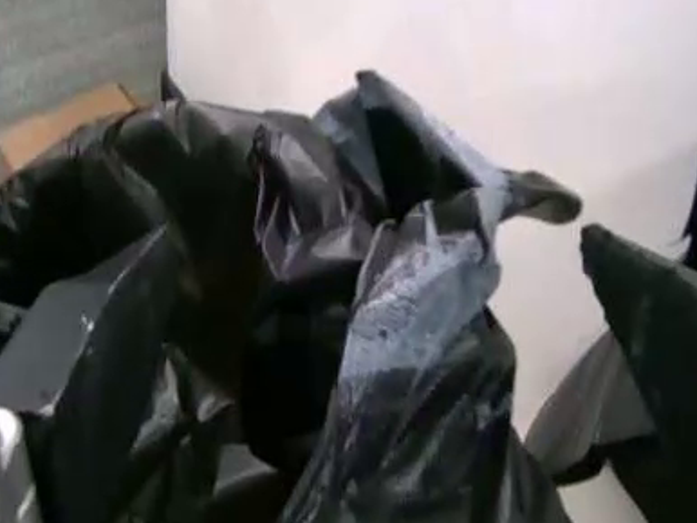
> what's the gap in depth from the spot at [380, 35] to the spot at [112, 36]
20.3in
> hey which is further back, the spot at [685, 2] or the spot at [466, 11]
the spot at [466, 11]
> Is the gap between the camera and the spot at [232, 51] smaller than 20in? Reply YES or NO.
NO
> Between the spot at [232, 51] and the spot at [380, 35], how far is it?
11.0in
